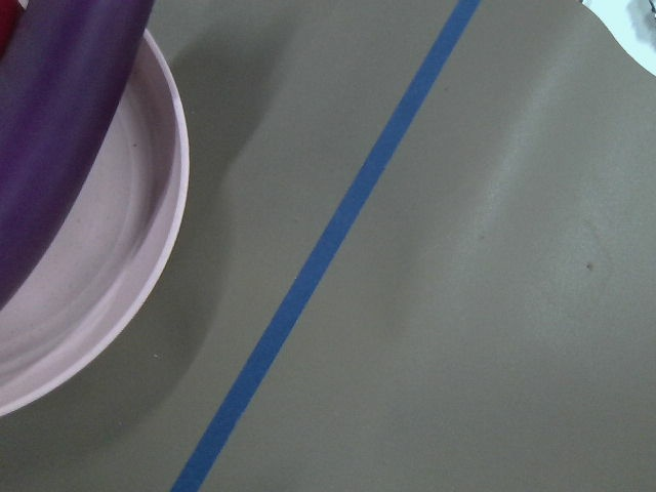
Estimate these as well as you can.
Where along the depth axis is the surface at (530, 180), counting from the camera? ~9.5 inches.
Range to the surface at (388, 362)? ~8.6 inches.
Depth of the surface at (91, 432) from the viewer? ~7.8 inches.
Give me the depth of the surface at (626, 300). ~9.5 inches.
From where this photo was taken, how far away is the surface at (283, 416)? ~8.2 inches.
